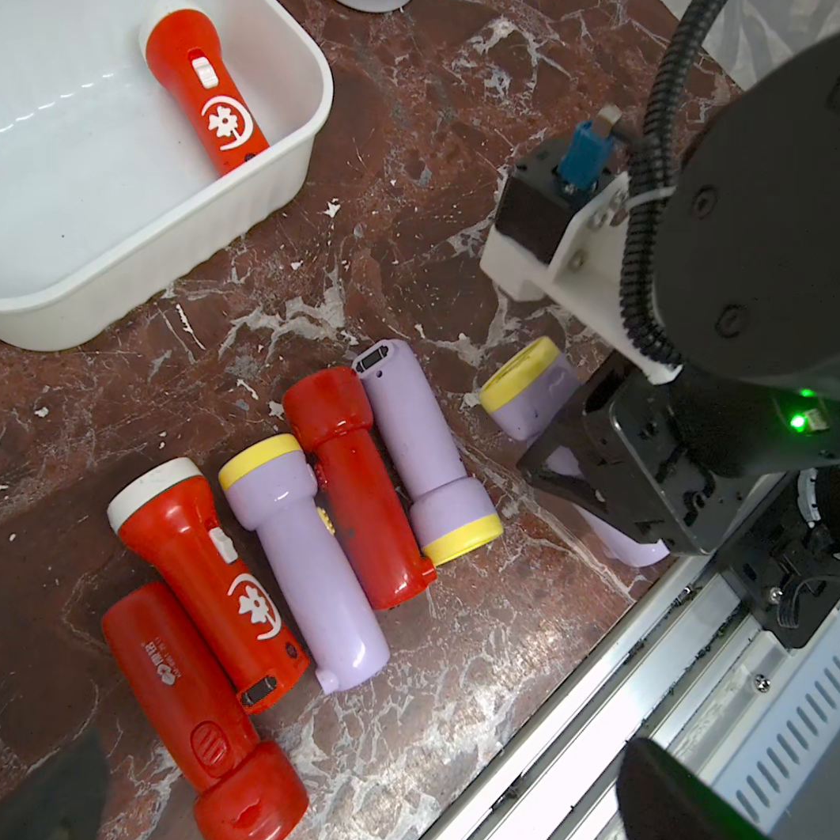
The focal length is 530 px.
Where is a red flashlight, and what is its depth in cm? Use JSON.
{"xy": [327, 410], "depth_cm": 27.8}
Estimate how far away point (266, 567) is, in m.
0.292
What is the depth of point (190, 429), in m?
0.305
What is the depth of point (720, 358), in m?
0.111
